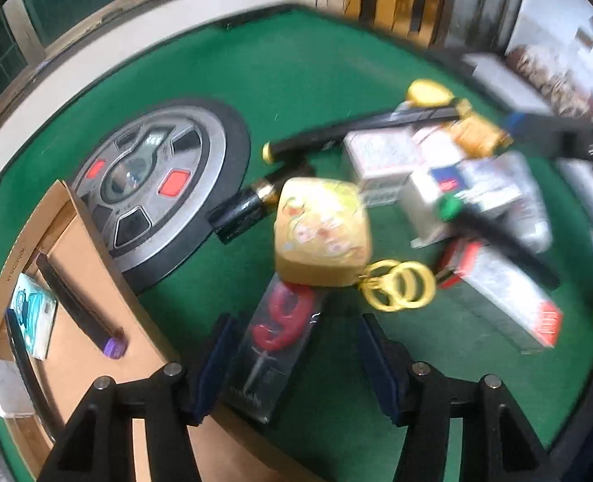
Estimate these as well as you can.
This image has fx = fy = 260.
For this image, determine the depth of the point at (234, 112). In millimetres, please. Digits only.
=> 209
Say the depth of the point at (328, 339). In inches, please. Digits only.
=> 4.9
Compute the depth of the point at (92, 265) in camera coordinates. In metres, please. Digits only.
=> 0.145
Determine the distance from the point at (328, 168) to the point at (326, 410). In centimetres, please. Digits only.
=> 15.0
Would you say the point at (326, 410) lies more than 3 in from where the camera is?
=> yes
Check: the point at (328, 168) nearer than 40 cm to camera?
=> yes
